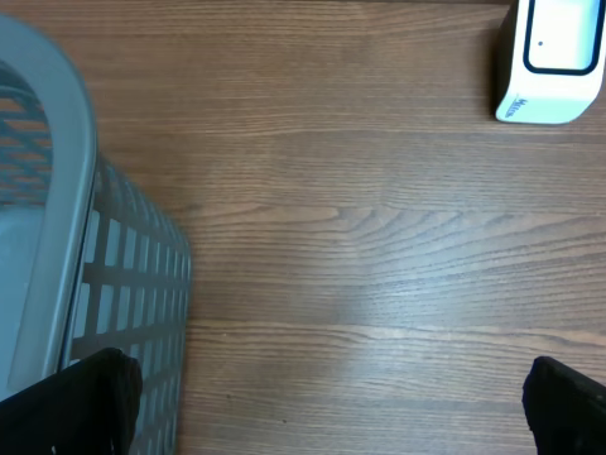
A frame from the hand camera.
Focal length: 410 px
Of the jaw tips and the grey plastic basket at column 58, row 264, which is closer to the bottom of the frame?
The jaw tips.
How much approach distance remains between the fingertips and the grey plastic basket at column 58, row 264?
6.0 centimetres.
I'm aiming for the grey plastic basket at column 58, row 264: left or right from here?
Left.
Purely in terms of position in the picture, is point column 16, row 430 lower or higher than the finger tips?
Lower.
